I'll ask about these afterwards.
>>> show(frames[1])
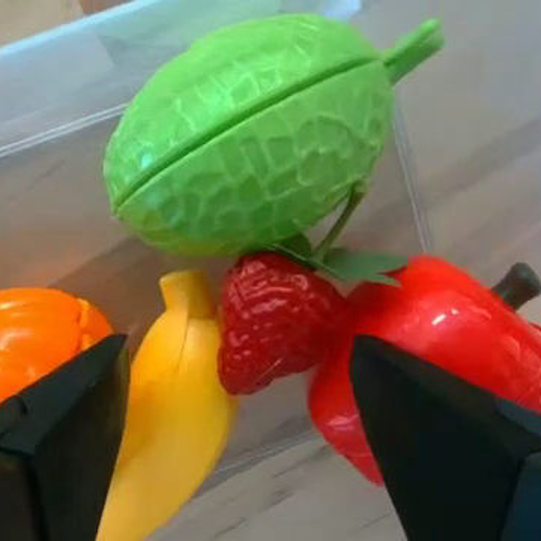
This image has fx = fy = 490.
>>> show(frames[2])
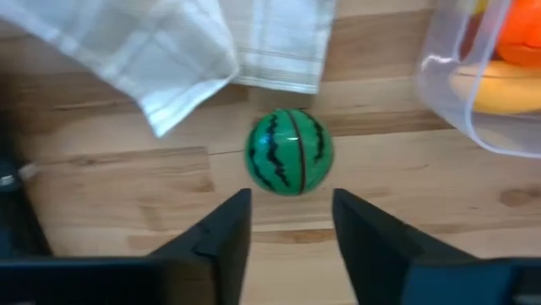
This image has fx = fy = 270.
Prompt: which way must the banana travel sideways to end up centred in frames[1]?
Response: Right

